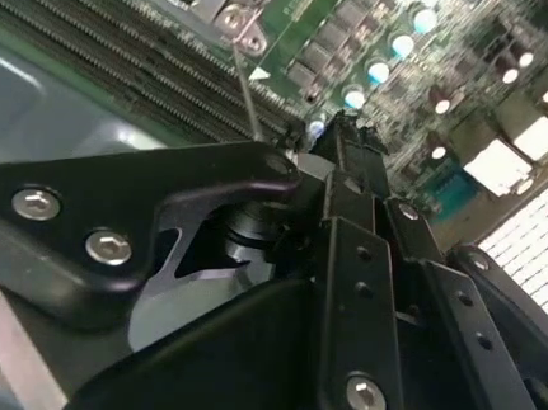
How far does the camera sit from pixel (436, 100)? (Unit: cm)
Estimated at 20.1 centimeters.
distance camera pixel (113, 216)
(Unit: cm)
7.8 centimeters from the camera.
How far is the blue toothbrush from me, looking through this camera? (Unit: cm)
This photo doesn't show any blue toothbrush.
